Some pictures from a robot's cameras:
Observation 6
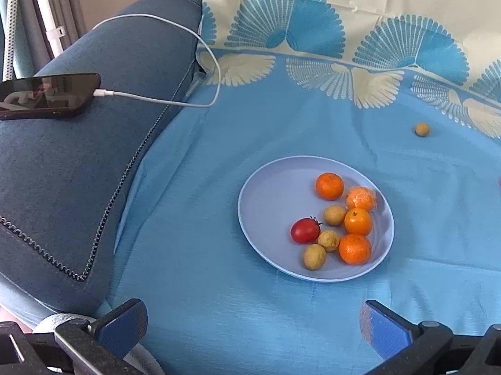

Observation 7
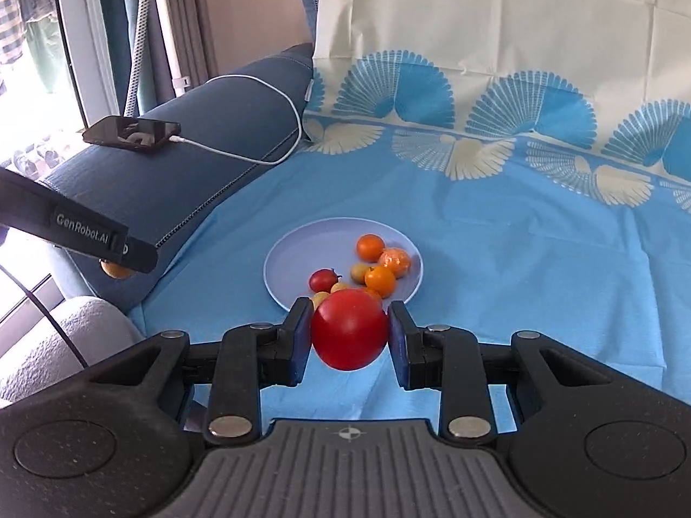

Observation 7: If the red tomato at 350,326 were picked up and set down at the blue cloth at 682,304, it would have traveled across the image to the right.
